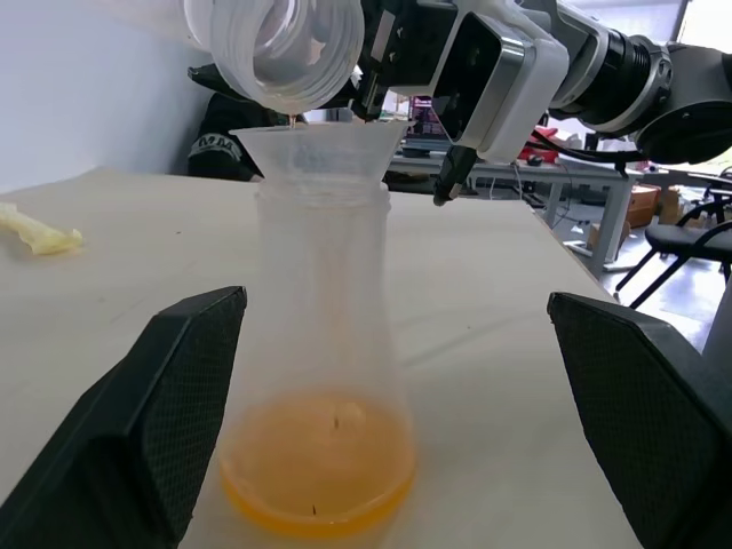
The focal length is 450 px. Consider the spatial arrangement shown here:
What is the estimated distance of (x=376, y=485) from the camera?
20.1 cm

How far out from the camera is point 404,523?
18.8 centimetres

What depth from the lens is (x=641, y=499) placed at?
0.069 meters

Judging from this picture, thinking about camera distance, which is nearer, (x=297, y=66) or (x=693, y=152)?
(x=297, y=66)

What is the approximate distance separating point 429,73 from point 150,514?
0.598 ft

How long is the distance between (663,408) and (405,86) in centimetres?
16.6

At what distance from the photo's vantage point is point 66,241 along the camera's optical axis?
464 millimetres

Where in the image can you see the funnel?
(317, 144)

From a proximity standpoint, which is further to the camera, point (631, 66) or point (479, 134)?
point (631, 66)

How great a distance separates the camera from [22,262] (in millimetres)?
434

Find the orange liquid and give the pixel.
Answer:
[317, 478]

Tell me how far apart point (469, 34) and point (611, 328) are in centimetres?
13.5

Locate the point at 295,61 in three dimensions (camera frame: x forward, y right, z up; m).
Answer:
(0.164, -0.025, 0.078)

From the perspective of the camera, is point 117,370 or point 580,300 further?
point 580,300

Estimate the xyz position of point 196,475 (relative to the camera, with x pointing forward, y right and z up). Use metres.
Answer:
(0.071, -0.027, -0.032)

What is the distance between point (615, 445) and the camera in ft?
0.245

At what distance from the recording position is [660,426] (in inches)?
2.53

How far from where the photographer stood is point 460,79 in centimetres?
17.7

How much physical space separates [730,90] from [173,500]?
365 mm
